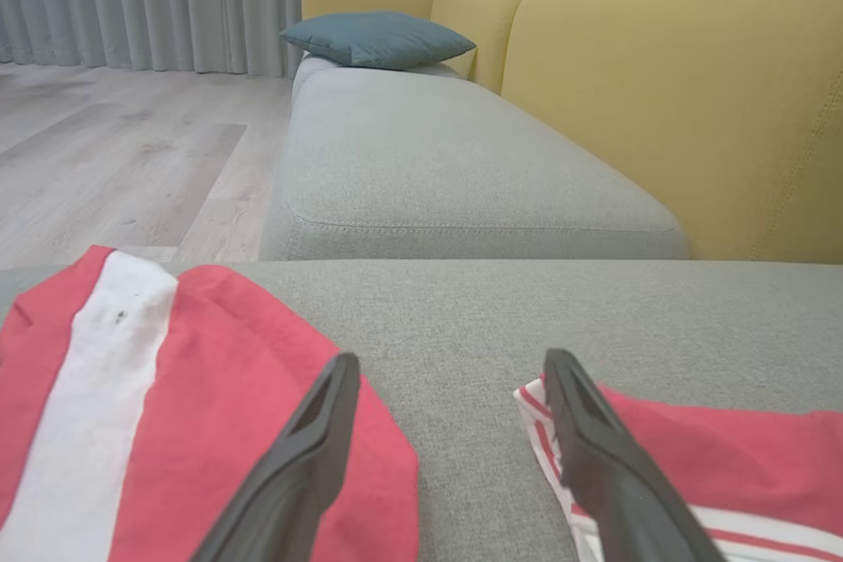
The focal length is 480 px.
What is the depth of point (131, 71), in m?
2.904
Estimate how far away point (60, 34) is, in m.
2.836
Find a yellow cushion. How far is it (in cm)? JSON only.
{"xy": [780, 82], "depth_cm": 55.7}
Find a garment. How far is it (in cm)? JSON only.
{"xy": [21, 512], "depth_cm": 14.8}
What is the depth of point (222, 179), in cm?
150.9
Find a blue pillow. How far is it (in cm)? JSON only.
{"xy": [381, 41], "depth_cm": 143.3}
